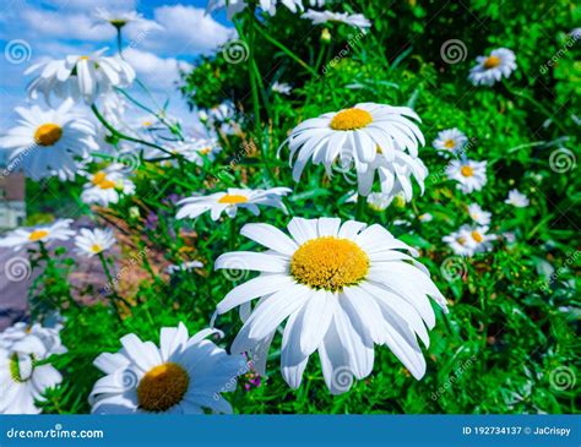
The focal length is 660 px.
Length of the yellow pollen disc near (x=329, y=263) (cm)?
roughly 2.8 centimetres
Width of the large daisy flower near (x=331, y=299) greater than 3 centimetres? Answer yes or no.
yes
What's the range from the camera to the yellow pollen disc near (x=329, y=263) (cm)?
roughly 23.6 centimetres
